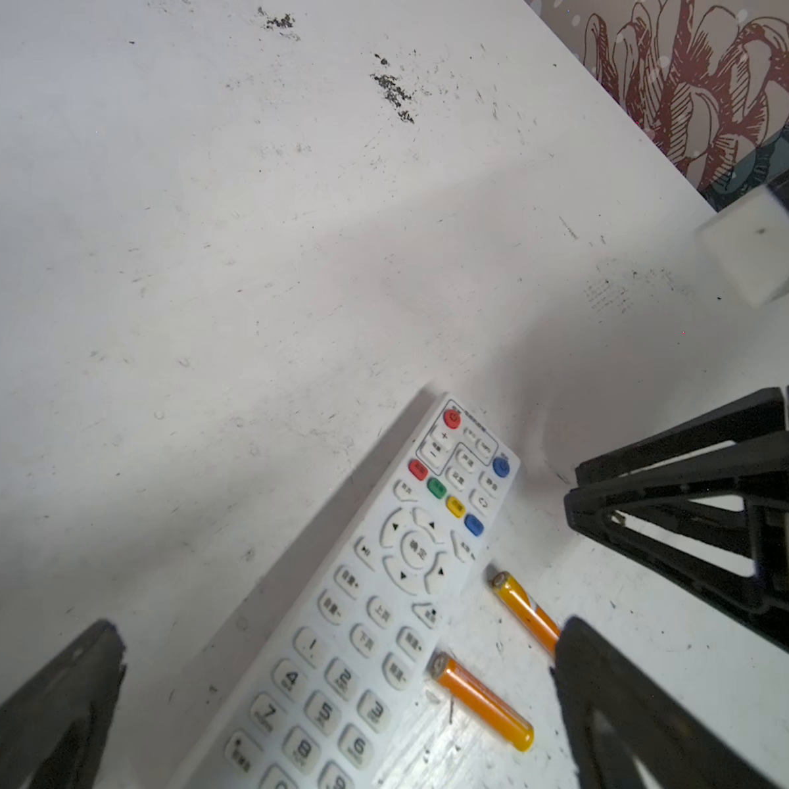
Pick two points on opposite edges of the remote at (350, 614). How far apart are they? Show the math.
Physical span ≈ 5.3 cm
Edges: (303, 589), (432, 659)
Span in pixels = √((432 − 303)² + (659 − 589)²) = 147 px
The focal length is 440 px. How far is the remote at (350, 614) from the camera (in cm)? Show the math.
Depth = focal length × physical span / span in pixels = 440 × 5.3 / 147 = 15.9 cm
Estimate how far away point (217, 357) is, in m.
0.20
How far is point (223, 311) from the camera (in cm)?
20.7
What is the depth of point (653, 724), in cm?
6.4
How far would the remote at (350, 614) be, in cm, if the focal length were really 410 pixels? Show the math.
Depth = focal length × physical span / span in pixels = 410 × 5.3 / 147 = 14.8 cm
